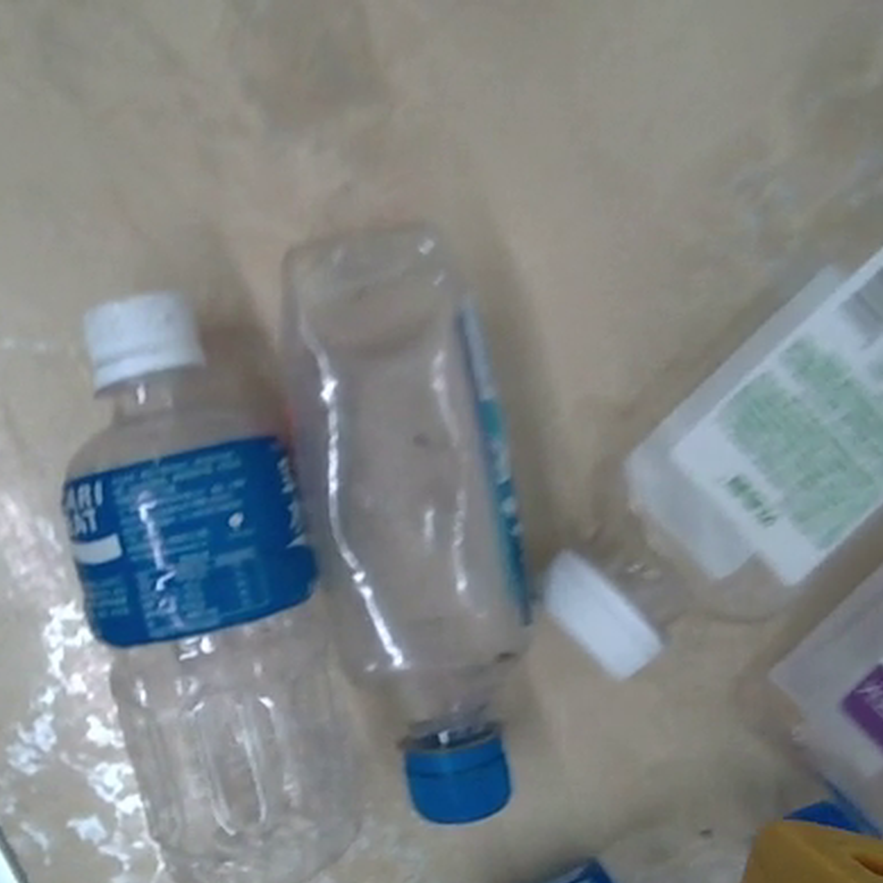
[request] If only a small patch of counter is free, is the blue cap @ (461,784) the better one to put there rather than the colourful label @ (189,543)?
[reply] yes
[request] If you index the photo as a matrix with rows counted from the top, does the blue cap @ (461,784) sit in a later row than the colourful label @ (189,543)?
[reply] yes
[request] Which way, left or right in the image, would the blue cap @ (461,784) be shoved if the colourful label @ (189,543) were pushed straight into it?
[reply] right
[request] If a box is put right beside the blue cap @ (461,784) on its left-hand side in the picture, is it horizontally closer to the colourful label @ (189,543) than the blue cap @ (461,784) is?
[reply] yes
